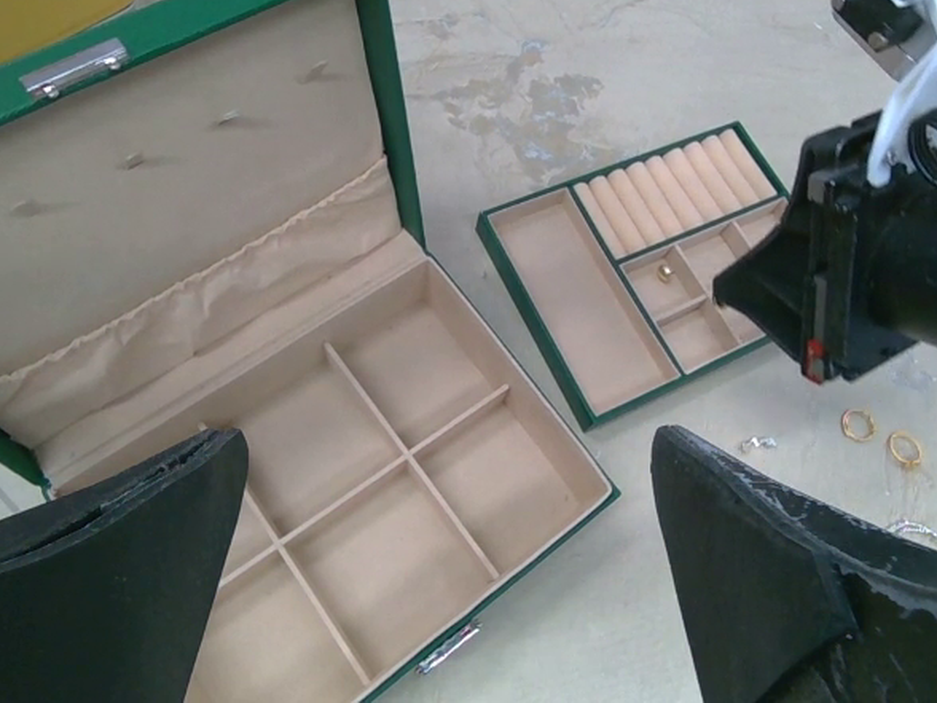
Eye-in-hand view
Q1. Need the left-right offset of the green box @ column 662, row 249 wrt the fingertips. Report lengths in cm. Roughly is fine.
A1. 13 centimetres to the right

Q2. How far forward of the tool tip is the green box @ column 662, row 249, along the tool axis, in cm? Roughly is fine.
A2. 27 centimetres

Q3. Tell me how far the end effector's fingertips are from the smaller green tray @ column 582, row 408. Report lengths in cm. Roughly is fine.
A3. 28 centimetres

